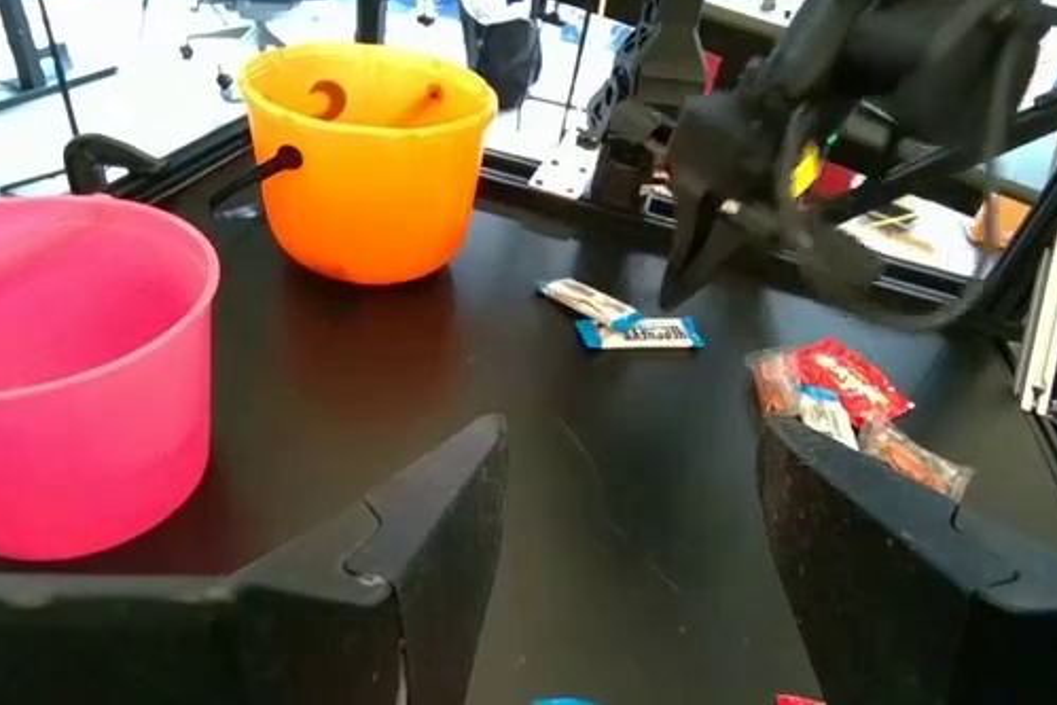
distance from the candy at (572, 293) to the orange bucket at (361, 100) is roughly 0.234 meters
